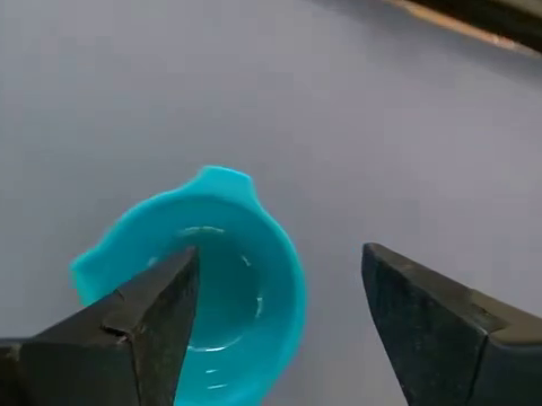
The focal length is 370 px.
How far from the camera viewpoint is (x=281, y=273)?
0.131 metres

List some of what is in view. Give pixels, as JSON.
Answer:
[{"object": "teal-blue cup", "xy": [206, 287]}]

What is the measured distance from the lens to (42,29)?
16.2 centimetres

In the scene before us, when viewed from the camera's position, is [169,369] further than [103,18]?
No

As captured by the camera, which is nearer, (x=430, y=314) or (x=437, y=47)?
(x=430, y=314)

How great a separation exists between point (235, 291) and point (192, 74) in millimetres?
98

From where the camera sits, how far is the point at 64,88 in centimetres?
15.9

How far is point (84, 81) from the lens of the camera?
16.0 centimetres

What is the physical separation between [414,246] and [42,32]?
193mm

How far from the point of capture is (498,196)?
0.558 ft

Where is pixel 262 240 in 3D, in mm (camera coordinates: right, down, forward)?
(-3, 14, 133)

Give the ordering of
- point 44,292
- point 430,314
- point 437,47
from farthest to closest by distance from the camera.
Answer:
point 437,47 > point 44,292 > point 430,314

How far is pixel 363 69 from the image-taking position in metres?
0.173

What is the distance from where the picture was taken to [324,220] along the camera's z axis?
0.162m

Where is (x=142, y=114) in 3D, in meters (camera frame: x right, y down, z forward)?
(-0.057, -0.039, 0.161)

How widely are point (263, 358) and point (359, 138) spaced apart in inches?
4.03

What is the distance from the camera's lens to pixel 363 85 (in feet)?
0.563

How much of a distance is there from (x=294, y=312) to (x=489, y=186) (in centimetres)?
11.2
